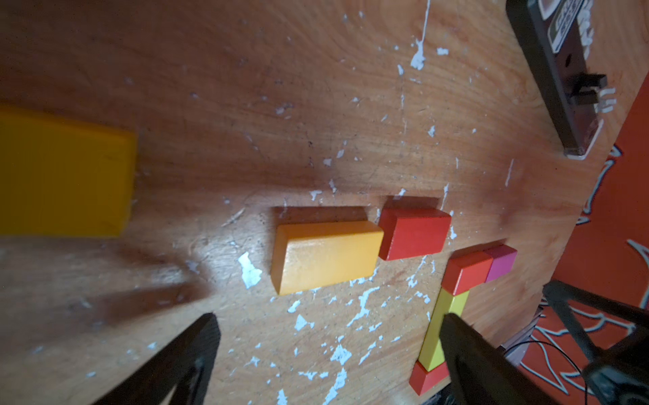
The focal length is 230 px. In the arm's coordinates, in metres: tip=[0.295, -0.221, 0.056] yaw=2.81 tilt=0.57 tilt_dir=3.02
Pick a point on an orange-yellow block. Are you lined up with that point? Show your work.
Orange-yellow block: at (326, 258)
Where the gripper would land: (304, 290)
Offset right in the picture ~ 0.012 m
Offset up in the picture ~ 0.014 m
Picture right, in the arm's axes = (cos(yaw), sin(yaw)) = (cos(2.81), sin(2.81)) = (-0.946, 0.326)
Picture up, in the arm's axes = (-sin(yaw), cos(yaw)) = (-0.326, -0.946)
Move = offset right * picture right + offset up * picture up = 0.012 * (-0.946, 0.326) + 0.014 * (-0.326, -0.946) = (-0.016, -0.009) m
New position = tip + move = (0.295, -0.221) + (-0.016, -0.009) = (0.279, -0.230) m
Distance to move = sqrt((-0.016)**2 + (-0.009)**2) = 0.018 m
Lined up (within 0.02 m)? 0.018 < 0.02, so yes
